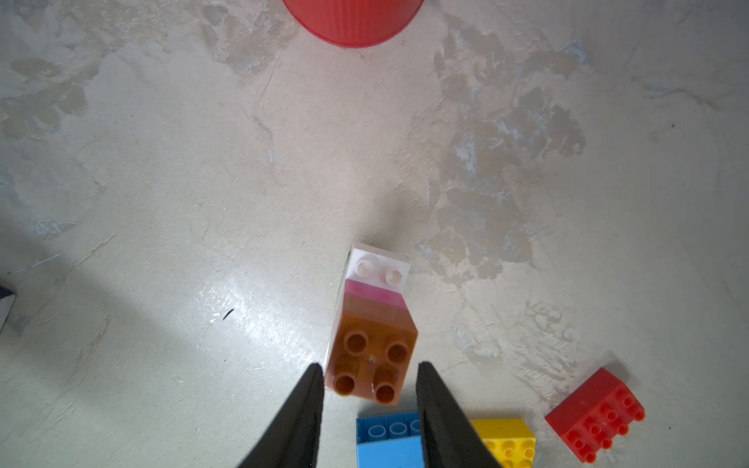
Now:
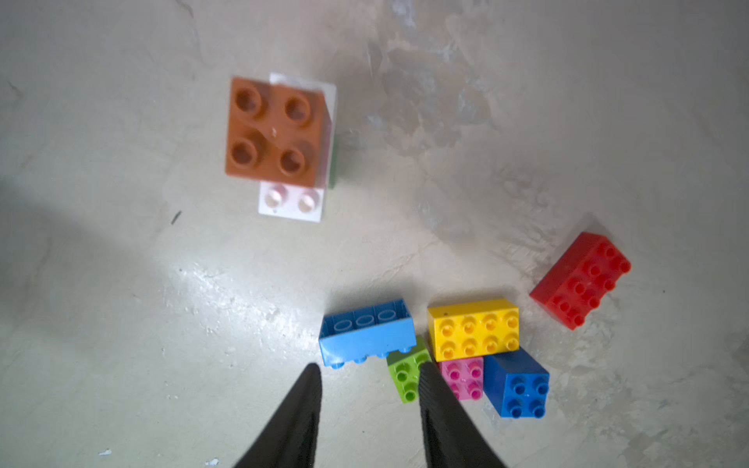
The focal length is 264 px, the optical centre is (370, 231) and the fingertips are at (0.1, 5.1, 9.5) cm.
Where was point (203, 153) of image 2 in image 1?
[262, 259]
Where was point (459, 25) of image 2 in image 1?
[515, 174]
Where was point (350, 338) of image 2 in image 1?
[385, 447]
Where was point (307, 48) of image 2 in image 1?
[373, 178]
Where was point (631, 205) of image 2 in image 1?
[650, 349]
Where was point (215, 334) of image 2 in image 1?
[248, 421]
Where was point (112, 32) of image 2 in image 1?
[196, 144]
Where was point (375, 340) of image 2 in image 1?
[408, 453]
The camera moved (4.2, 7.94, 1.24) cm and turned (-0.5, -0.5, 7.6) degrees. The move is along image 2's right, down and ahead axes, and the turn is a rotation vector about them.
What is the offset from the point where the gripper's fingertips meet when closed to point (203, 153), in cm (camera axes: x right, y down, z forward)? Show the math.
Same point in image 1: (262, 259)
Lens distortion: small
Corrected for the turn = (262, 259) rotated by (0.5, 0.5, -7.6) degrees = (269, 270)
Parallax in y = 270 - 153 = 117 px
Pixels from centre = 270 - 231 = 39 px
Depth = (focal length · move down - pixels from centre · move ahead) / parallax = (264 · 7.94 - 39 · 1.24) / 117 = (2096.16 - 48.36) / 117 = 2047.8 / 117 = 17.5 cm
Right of the camera ≈ -11.1 cm
Down from the camera ≈ -4.8 cm
Offset = (right, down, depth) - fingertips = (-11.1, -4.8, 17.5) - (0.1, 5.1, 9.5) = (-11.2, -9.9, 8.0) cm
Between the fingers? no
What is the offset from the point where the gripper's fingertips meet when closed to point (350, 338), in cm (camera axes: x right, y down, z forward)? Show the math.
Same point in image 1: (385, 447)
Lens distortion: small
Corrected for the turn = (385, 447) rotated by (0.5, 0.5, -7.6) degrees = (415, 439)
Parallax in y = 439 - 338 = 101 px
Pixels from centre = 439 - 231 = 208 px
Depth = (focal length · move down - pixels from centre · move ahead) / parallax = (264 · 7.94 - 208 · 1.24) / 101 = (2096.16 - 257.92) / 101 = 1838.24 / 101 = 18.2 cm
Right of the camera ≈ -1.4 cm
Down from the camera ≈ 6.9 cm
Offset = (right, down, depth) - fingertips = (-1.4, 6.9, 18.2) - (0.1, 5.1, 9.5) = (-1.5, 1.8, 8.7) cm
Between the fingers? no
